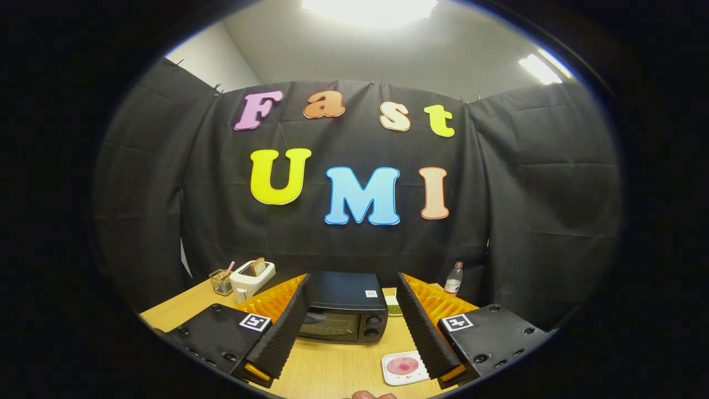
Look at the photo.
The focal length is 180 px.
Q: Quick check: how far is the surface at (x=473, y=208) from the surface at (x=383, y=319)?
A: about 789mm
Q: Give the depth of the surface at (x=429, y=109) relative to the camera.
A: about 858mm
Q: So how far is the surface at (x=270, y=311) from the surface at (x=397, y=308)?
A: about 647mm
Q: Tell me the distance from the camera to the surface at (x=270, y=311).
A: about 74mm
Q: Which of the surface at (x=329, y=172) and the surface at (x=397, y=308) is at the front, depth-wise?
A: the surface at (x=397, y=308)
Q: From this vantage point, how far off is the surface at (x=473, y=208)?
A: about 813mm
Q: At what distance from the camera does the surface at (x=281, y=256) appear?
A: about 742mm
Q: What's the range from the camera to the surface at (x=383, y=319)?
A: about 318mm
